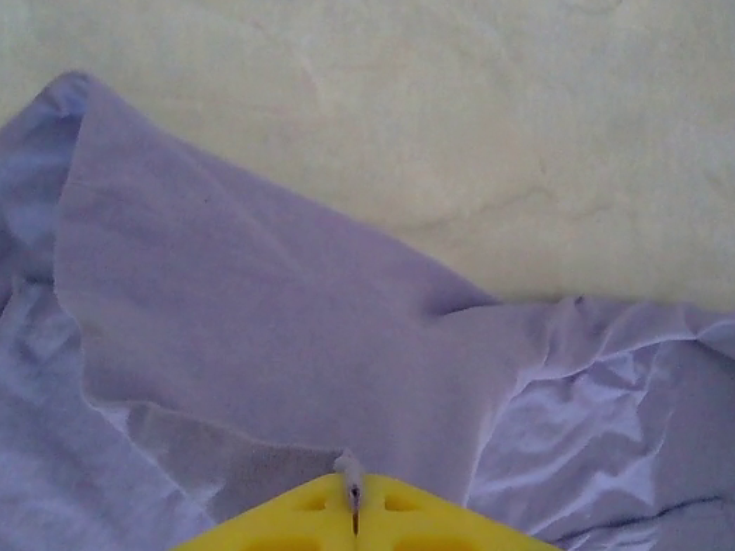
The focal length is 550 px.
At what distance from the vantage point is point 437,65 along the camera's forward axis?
12.52 inches

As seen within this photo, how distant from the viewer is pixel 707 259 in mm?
457

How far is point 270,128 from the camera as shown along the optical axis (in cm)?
27.2

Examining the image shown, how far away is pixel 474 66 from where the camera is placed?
0.330 m

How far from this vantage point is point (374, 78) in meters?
0.298

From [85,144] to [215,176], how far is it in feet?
0.179

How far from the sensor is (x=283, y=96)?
0.274m

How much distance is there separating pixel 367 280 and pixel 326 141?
0.075 meters

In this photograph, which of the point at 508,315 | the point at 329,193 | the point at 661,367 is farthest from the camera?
the point at 661,367

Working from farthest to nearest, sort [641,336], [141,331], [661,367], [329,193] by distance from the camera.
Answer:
[661,367] > [641,336] > [329,193] > [141,331]

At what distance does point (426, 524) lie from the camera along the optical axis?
0.235 ft

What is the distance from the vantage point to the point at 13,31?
21.8 centimetres

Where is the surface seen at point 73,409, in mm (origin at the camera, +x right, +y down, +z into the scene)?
(-128, 59, 234)

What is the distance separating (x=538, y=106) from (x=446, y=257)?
0.391 ft

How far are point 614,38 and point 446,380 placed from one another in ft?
0.881

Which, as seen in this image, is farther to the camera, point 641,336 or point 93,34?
point 641,336

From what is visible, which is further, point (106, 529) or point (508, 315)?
point (508, 315)

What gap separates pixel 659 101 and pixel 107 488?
438mm

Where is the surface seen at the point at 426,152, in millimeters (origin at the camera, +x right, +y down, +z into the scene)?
(33, -70, 317)

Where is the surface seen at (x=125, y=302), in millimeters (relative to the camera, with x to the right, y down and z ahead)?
(-100, 11, 224)

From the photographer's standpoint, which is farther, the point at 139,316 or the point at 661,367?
the point at 661,367

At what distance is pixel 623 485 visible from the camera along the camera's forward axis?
415mm

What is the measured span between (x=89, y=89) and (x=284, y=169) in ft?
0.303
